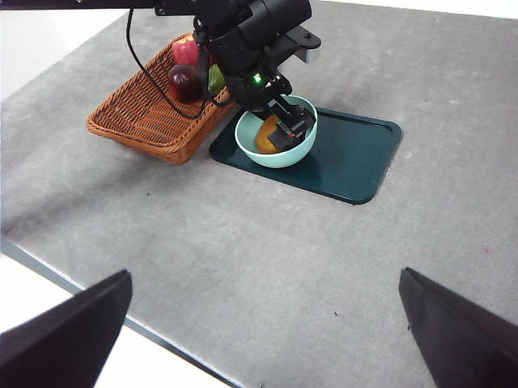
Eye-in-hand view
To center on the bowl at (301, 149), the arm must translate right.
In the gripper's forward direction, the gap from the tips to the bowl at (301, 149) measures 0.37 m.
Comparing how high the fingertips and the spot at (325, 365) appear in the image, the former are higher.
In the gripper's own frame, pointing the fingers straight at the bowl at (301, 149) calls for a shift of 0.05 m right and 0.05 m down.
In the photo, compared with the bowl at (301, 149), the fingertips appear lower.
